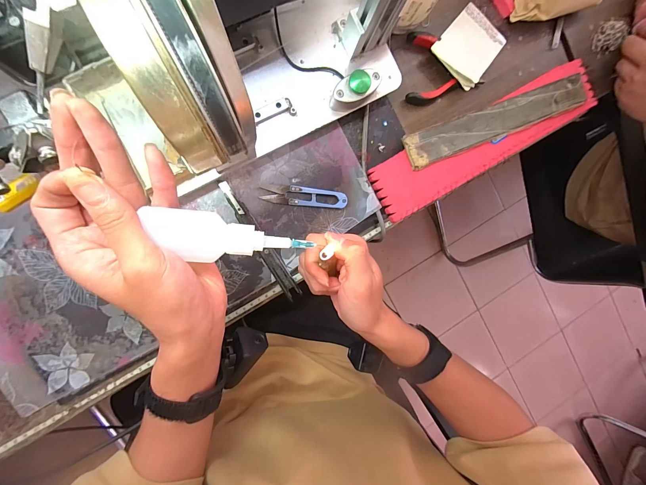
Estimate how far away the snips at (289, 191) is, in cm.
33.8
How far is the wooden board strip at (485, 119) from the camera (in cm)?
36.3
